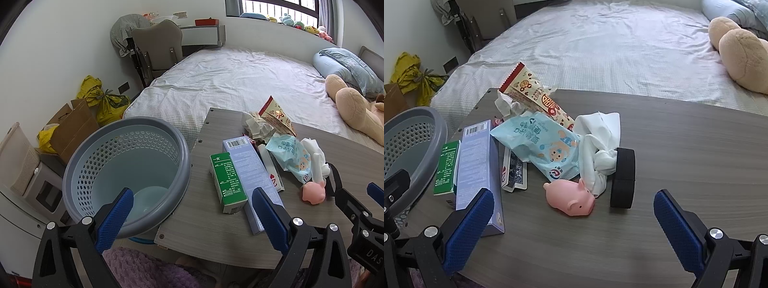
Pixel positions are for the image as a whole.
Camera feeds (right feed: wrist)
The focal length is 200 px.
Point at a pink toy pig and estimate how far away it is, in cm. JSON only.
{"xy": [571, 198], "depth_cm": 17.6}
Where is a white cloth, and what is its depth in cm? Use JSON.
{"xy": [600, 144], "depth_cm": 20.9}
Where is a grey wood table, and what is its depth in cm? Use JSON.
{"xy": [704, 161], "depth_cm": 21.0}
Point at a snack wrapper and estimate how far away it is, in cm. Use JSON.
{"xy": [535, 96], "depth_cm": 23.4}
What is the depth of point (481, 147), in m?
0.223
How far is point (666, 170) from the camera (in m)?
0.211
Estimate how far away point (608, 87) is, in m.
0.479
